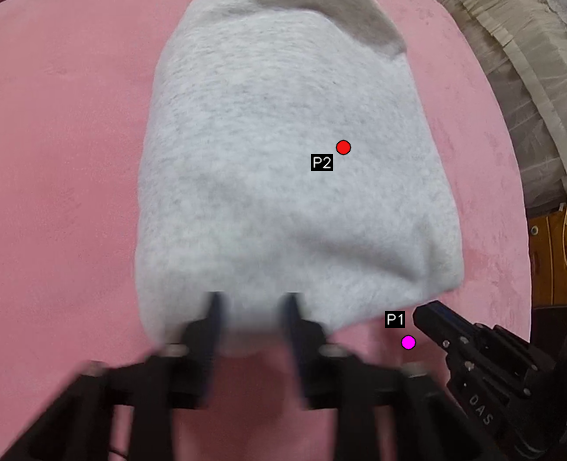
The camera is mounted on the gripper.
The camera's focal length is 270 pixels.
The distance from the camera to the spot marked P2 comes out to 0.159 m.
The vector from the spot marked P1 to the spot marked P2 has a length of 0.208 m.
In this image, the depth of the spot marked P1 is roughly 0.241 m.
